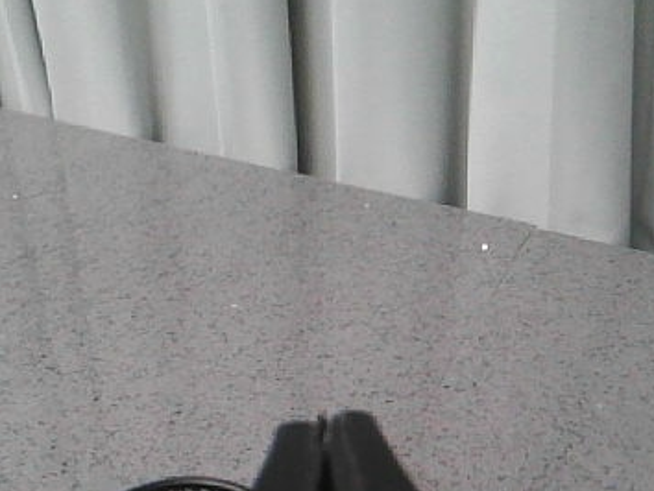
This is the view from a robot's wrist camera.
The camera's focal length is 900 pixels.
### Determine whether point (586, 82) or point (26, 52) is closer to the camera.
point (586, 82)

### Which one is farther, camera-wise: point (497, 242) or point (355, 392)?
point (497, 242)

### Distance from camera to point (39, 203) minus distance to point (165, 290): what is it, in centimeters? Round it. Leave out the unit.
11

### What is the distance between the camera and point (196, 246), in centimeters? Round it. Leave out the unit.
68

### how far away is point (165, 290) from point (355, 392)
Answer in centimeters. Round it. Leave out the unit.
17

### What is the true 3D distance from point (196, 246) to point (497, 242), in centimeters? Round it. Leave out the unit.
23

